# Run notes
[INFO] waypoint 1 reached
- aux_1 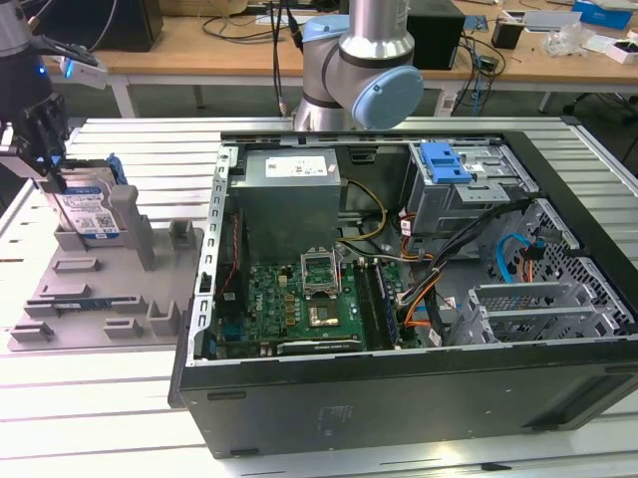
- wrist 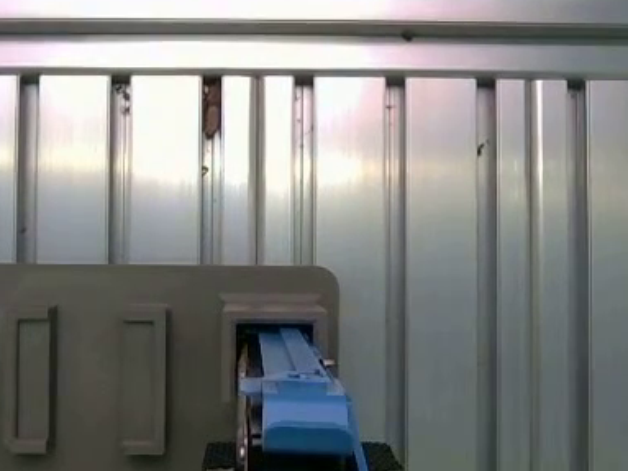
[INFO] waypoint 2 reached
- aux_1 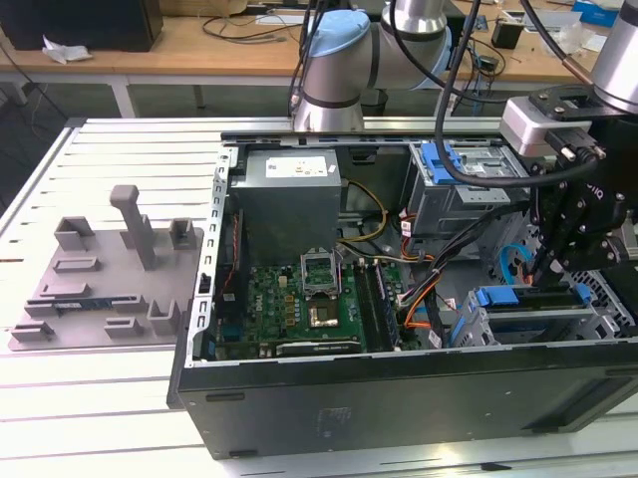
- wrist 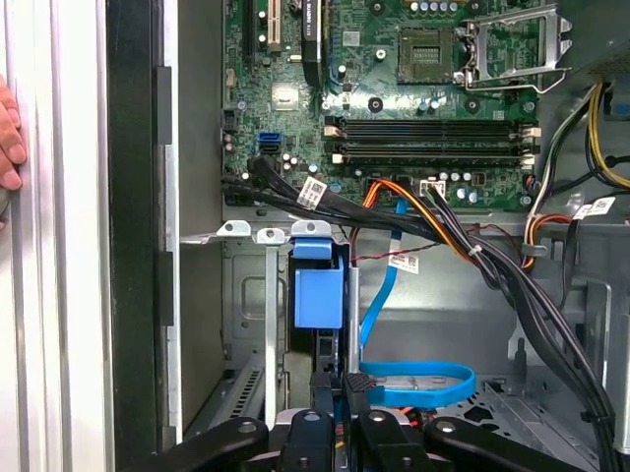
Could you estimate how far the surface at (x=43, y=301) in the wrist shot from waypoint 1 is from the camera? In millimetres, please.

261

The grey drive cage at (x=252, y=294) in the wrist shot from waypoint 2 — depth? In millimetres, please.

329

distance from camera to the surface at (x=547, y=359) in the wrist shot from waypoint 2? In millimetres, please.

207

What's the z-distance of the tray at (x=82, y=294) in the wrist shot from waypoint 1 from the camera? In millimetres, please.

263

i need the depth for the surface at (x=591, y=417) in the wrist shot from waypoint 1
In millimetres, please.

294

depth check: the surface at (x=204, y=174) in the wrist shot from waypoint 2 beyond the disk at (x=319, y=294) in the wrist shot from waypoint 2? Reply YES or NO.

YES.

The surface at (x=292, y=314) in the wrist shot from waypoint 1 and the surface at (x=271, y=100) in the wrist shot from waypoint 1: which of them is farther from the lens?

surface at (x=271, y=100) in the wrist shot from waypoint 1

